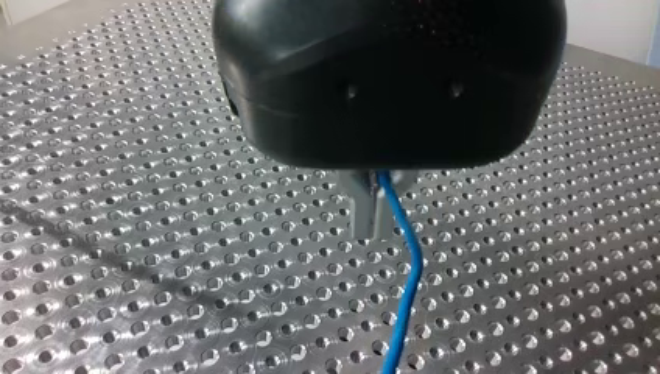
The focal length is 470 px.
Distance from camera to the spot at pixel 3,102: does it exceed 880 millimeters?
No.
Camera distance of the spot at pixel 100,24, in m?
0.475 meters.
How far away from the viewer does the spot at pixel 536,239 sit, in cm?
33.8 centimeters.
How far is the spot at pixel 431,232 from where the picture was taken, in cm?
32.8 centimeters.
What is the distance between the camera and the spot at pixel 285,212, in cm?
32.5 centimeters.
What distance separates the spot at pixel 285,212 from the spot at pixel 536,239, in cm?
17.9 centimeters.
